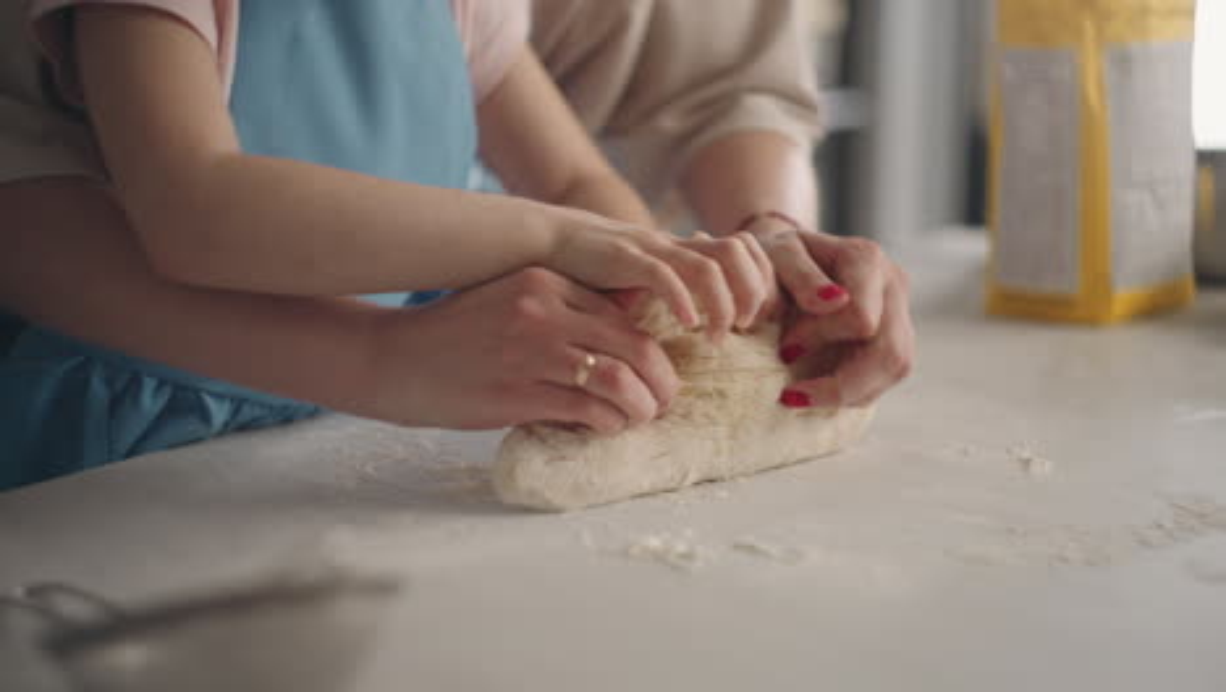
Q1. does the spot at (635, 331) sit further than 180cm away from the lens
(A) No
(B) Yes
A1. A

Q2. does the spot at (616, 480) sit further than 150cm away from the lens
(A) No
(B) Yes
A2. A

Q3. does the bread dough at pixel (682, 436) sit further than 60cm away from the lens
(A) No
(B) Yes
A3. B

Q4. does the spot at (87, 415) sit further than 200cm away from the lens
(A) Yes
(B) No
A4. B

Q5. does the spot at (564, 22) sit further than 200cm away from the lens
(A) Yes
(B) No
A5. B

